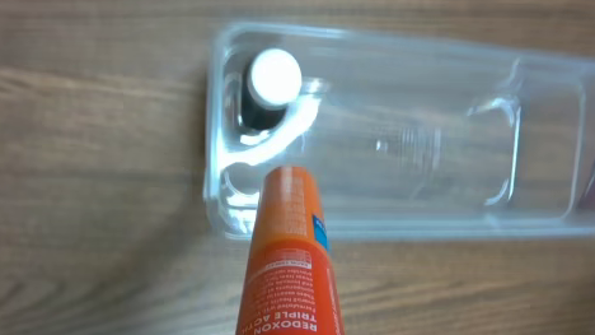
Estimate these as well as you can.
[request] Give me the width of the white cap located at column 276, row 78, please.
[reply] about 3.0 cm
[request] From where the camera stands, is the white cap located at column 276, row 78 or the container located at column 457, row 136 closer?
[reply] the white cap
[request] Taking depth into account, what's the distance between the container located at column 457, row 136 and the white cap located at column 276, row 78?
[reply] about 23.3 cm
